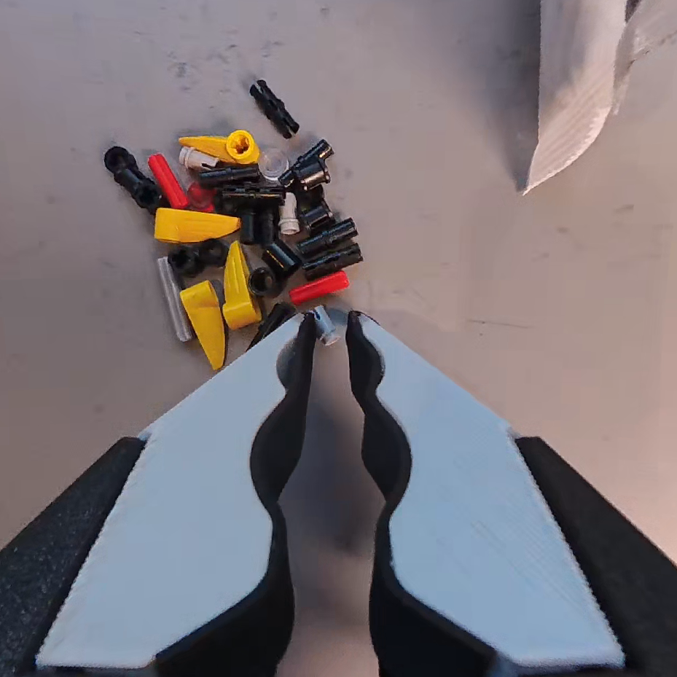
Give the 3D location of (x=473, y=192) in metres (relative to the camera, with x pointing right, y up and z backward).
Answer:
(0.036, 0.037, -0.157)

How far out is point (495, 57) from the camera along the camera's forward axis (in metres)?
0.16

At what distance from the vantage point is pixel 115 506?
81 mm

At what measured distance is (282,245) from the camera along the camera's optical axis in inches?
6.11

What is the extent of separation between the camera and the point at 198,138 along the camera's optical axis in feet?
0.52

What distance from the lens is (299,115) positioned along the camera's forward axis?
16.3 centimetres

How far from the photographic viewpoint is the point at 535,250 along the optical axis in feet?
0.51

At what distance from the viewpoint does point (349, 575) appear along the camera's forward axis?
154 millimetres

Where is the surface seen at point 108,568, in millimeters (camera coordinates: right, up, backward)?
(-29, -29, -72)

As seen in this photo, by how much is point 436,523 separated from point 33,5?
0.591 ft

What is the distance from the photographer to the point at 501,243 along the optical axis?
0.510ft

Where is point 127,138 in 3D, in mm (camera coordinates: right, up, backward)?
(-58, 54, -167)

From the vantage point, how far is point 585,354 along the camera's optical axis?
0.497ft
